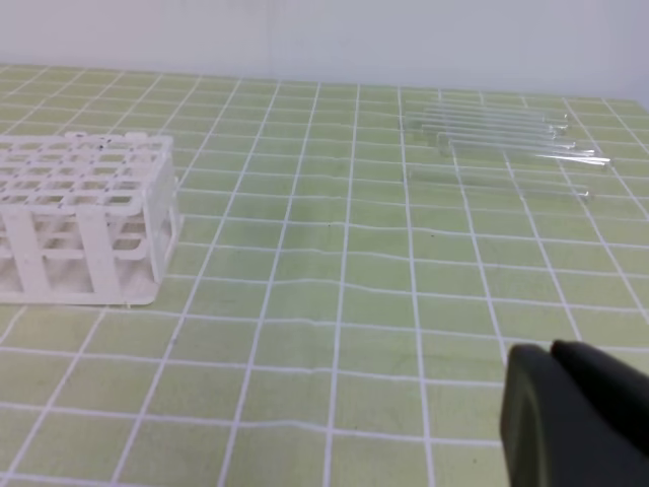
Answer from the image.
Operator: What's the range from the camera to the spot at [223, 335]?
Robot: 357 millimetres
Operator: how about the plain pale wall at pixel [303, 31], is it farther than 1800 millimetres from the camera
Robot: no
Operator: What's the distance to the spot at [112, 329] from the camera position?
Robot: 358 millimetres
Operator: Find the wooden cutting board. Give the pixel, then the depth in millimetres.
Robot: I can't see the wooden cutting board here.
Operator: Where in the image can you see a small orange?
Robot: I don't see the small orange anywhere in the frame.
